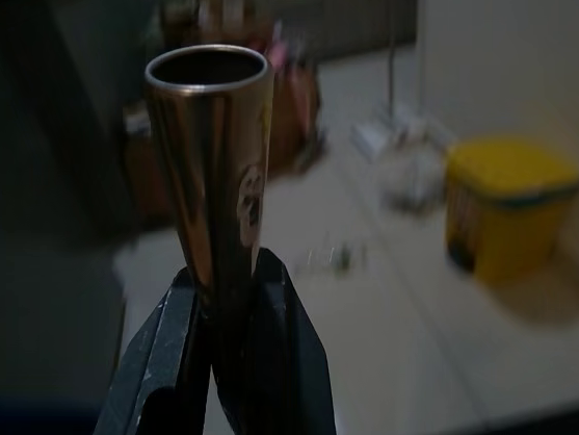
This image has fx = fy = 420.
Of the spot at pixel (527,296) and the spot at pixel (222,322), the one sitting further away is the spot at pixel (527,296).
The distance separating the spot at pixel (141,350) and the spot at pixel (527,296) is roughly forty-two inches.
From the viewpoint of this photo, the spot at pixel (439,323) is thirty-seven inches away.
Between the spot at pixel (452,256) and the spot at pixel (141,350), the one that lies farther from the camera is the spot at pixel (452,256).
